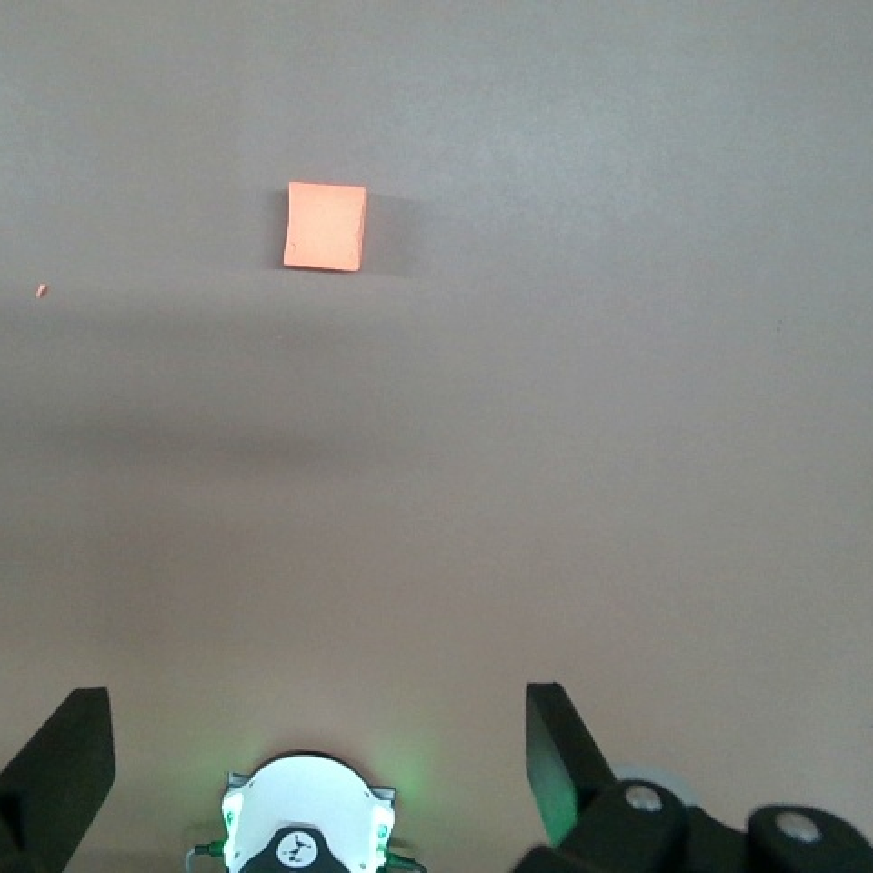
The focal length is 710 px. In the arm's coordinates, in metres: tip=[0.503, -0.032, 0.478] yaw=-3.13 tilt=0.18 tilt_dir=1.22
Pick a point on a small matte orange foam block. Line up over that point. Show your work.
Small matte orange foam block: at (328, 213)
Where the gripper would land: (383, 352)
Error right in the picture ≈ -0.041 m
Error up in the picture ≈ 0.118 m
Picture right, in the arm's axes = (cos(yaw), sin(yaw)) = (cos(-3.13), sin(-3.13)) = (-1.000, -0.012)
Picture up, in the arm's axes = (-sin(yaw), cos(yaw)) = (0.012, -1.000)
Move = error right · picture right + error up · picture up = -0.041 · (-1.000, -0.012) + 0.118 · (0.012, -1.000) = (0.042, -0.118) m
New position = tip + move = (0.503, -0.032) + (0.042, -0.118) = (0.545, -0.150) m
Length of the move = √(0.042² + (-0.118)²) = 0.125 m
Lined up to begin with (within 0.02 m)? 0.125 ≥ 0.02, so no
